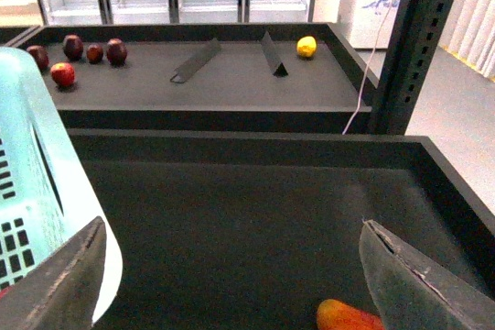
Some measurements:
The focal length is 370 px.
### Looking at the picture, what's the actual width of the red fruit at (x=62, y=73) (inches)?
2.8 inches

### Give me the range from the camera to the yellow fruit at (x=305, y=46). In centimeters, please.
126.2 centimeters

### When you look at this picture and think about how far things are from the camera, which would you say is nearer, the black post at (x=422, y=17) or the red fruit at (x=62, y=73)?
the black post

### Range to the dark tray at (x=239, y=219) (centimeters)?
66.4 centimeters

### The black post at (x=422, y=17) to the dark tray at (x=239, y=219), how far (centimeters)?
48.0 centimeters

